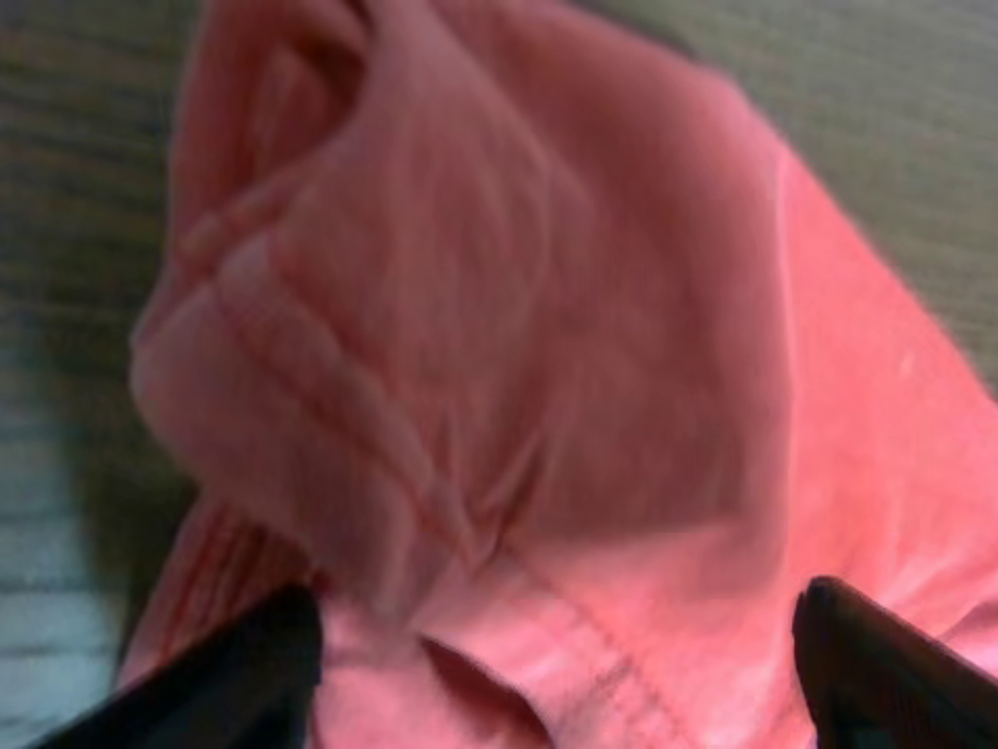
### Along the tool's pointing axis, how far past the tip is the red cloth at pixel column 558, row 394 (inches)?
about 1.3 inches

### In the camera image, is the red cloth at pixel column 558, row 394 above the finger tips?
yes

